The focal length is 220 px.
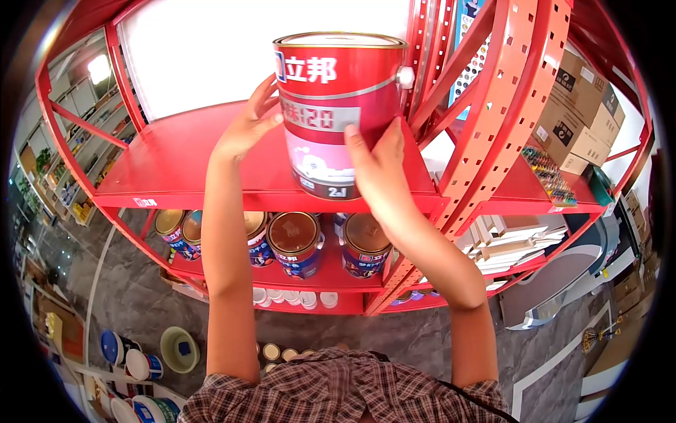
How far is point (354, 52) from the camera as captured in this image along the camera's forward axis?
0.204m

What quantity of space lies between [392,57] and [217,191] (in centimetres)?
29.6

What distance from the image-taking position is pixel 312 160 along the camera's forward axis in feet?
0.964

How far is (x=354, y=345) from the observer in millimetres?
1207

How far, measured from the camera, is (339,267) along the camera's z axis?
33.41 inches

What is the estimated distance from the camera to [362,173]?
21.4cm

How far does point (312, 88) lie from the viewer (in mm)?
238

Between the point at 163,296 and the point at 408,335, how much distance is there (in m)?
2.150

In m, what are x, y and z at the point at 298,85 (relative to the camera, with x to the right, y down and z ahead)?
(-0.048, -0.146, 0.236)

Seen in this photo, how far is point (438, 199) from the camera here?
14.30 inches

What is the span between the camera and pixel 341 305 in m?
1.345

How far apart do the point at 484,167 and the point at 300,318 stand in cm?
145.5

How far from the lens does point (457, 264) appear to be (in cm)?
23.8

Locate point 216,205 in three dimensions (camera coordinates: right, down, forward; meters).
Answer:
(-0.175, 0.002, 0.277)

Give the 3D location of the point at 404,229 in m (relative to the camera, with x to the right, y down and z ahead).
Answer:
(0.070, 0.026, 0.217)
